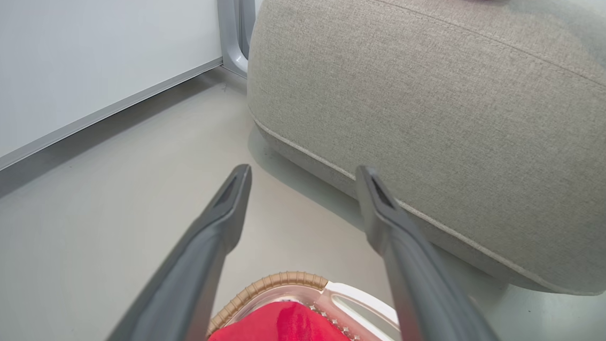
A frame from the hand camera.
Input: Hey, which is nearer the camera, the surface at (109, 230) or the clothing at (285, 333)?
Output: clothing at (285, 333)
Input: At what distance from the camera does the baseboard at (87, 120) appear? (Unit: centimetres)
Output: 42.9
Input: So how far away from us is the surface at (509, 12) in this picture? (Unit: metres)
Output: 0.235
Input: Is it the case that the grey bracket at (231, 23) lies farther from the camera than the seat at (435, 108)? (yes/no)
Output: yes
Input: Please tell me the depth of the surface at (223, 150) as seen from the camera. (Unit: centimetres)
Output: 52.3
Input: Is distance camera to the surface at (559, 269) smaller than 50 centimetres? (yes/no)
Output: yes
